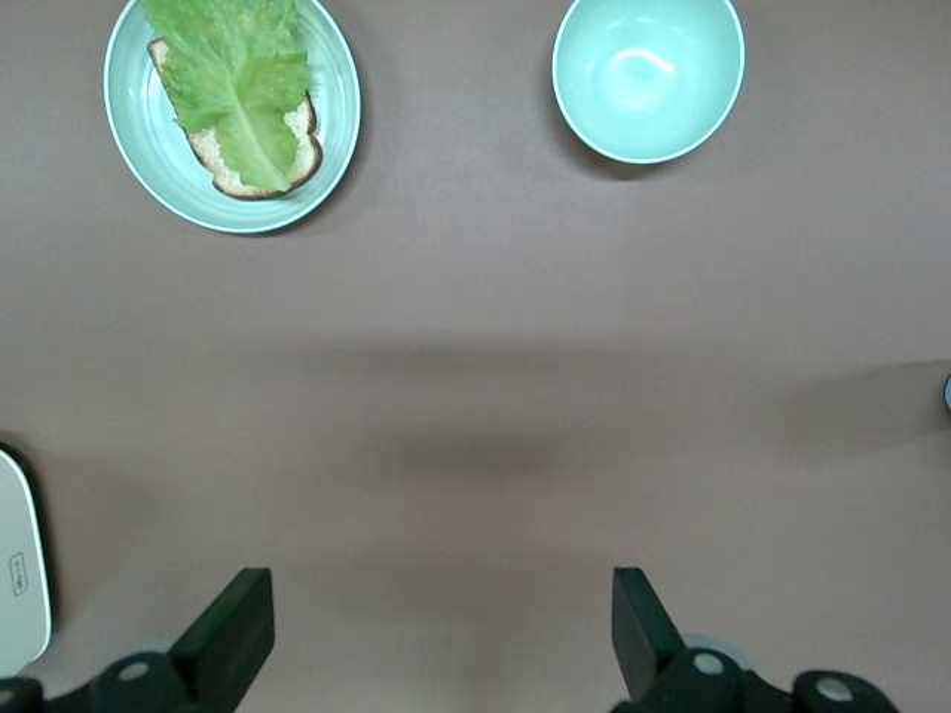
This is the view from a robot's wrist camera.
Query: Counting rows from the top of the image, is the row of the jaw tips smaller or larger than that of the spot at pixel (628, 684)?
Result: Smaller.
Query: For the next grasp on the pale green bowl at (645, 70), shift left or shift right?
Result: Right.
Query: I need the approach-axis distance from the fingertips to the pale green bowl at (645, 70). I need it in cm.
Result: Approximately 30.1 cm.
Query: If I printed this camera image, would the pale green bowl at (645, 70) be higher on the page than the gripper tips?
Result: Yes.
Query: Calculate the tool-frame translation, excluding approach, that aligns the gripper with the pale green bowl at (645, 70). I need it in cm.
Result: Right: 13.7 cm, up: 26.3 cm.
